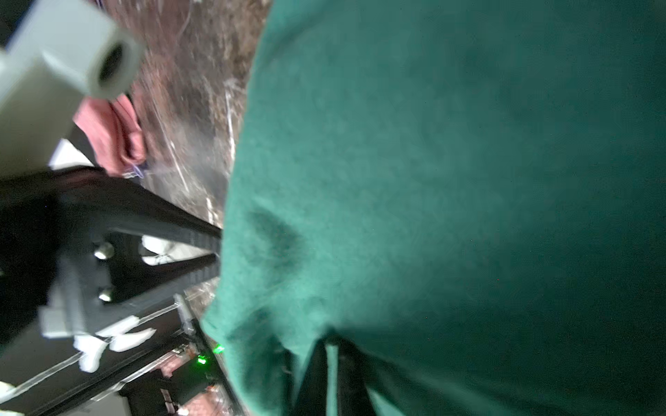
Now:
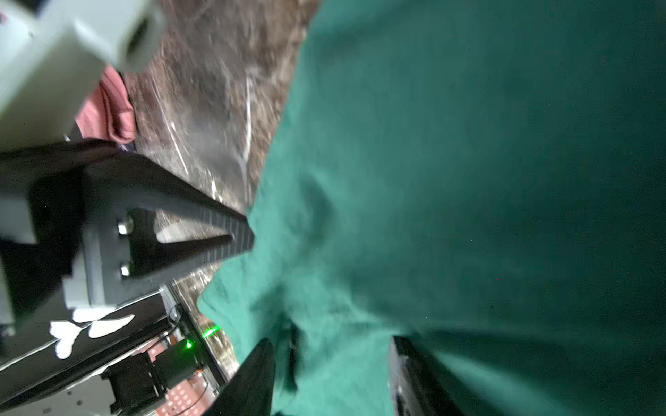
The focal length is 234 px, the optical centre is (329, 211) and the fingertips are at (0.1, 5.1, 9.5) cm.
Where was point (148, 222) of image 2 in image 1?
[132, 245]
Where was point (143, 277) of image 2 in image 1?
[124, 302]
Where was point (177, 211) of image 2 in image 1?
[158, 233]
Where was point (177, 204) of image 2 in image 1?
[157, 226]
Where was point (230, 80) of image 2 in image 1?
[212, 94]
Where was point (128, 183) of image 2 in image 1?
[103, 208]
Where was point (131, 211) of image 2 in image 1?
[109, 235]
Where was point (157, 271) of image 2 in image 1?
[139, 296]
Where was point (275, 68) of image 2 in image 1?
[247, 78]
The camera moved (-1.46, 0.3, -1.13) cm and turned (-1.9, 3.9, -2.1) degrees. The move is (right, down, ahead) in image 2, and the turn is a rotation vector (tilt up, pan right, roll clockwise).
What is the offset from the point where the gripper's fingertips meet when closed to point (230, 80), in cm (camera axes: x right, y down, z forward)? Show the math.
Same point in image 1: (212, 94)
Lens distortion: small
Corrected for the turn = (212, 94) rotated by (1.9, -3.9, 2.1) degrees = (194, 75)
Parallax in x = 194 - 230 = -36 px
Pixels from centre = 194 - 329 = -135 px
Depth = (focal length * move right - pixels from centre * move ahead) / parallax = (234 * (-1.46) - (-135) * (-1.13)) / (-36) = (-341.64 - 152.55) / (-36) = -494.19 / (-36) = 13.7 cm
Right of the camera ≈ -5.9 cm
Down from the camera ≈ -7.1 cm
From the fingertips = (right, down, depth) - fingertips = (-5.9, -7.1, 13.7) - (0.1, 5.1, 9.5) = (-6.0, -12.2, 4.2) cm
Between the fingers? no
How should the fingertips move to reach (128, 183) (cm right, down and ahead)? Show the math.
Same point in image 1: (103, 208)
Lens distortion: small
Corrected for the turn = (103, 208) rotated by (1.9, -3.9, 2.1) degrees = (70, 191)
Parallax in x = 70 - 128 = -58 px
Pixels from centre = 70 - 329 = -259 px
Depth = (focal length * move right - pixels from centre * move ahead) / parallax = (234 * (-1.46) - (-259) * (-1.13)) / (-58) = (-341.64 - 292.67) / (-58) = -634.31 / (-58) = 10.9 cm
Right of the camera = (x - centre x) * depth / focal length = (128 - 329) * 10.9 / 234 = -9.4 cm
Down from the camera = (y - centre y) * depth / focal length = (183 - 211) * 10.9 / 234 = -1.3 cm
From the fingertips = (right, down, depth) - fingertips = (-9.4, -1.3, 10.9) - (0.1, 5.1, 9.5) = (-9.5, -6.4, 1.4) cm
Between the fingers? no
